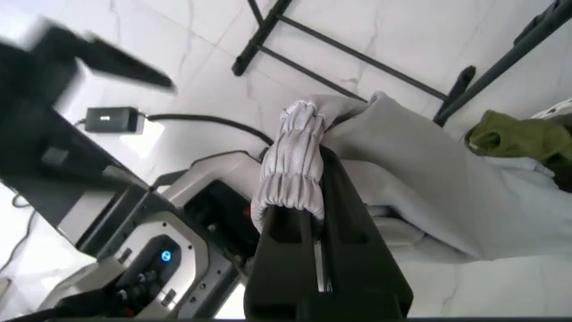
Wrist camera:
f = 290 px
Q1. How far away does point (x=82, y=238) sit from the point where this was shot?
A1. 49.1 centimeters

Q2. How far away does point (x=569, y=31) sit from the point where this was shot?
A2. 93.2 centimeters

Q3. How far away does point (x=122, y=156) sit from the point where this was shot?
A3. 117.9 centimeters

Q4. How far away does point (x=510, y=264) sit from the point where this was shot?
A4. 85.7 centimeters

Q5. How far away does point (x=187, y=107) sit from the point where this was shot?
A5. 116.0 centimeters

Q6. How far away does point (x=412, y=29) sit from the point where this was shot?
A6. 103.2 centimeters

